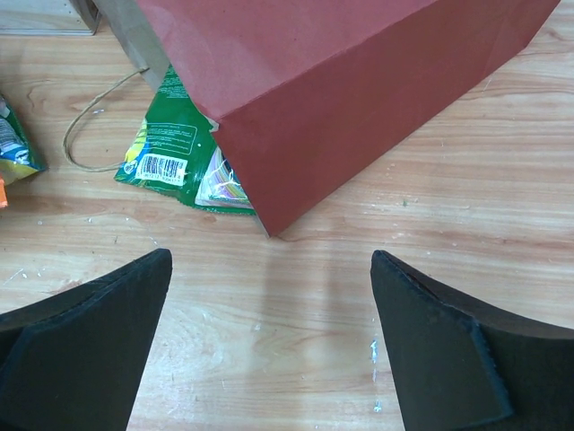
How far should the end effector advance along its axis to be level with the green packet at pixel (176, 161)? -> The axial distance from the jaws to the green packet at pixel (176, 161) is 10cm.
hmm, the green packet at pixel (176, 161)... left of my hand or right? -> The lateral correction needed for the green packet at pixel (176, 161) is to the left.
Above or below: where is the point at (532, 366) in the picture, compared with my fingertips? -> The point at (532, 366) appears below the fingertips in the picture.
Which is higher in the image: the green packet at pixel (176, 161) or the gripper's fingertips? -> The green packet at pixel (176, 161) is higher in the image.
